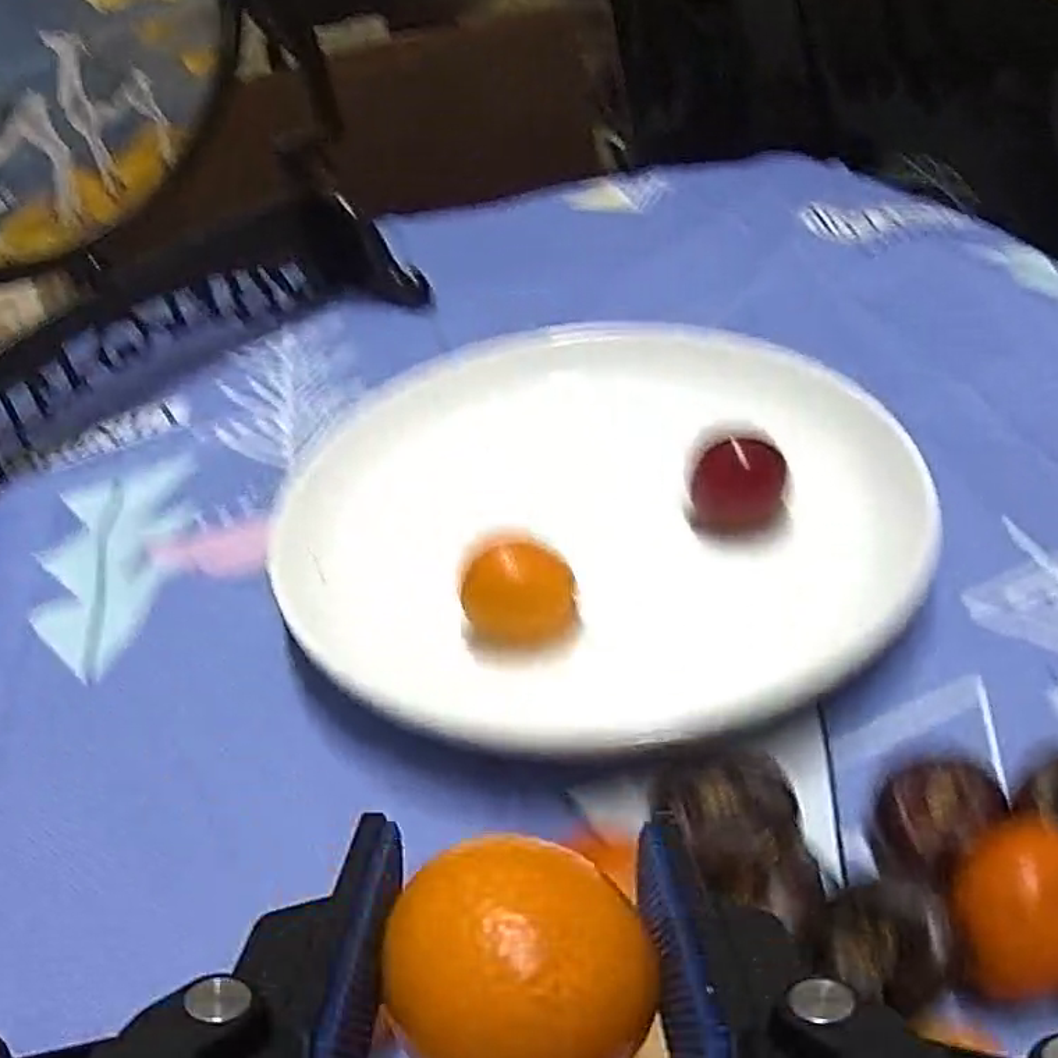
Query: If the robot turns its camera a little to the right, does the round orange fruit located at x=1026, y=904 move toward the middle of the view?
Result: yes
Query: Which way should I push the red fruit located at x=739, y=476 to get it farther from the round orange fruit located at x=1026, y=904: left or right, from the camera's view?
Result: left
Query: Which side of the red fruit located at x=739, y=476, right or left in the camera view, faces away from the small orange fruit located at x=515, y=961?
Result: right
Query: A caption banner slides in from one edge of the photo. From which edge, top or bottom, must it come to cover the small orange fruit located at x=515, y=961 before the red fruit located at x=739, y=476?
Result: bottom
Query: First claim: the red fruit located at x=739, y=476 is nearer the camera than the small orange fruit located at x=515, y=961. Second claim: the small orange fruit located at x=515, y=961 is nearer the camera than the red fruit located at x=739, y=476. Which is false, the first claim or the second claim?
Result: the first claim
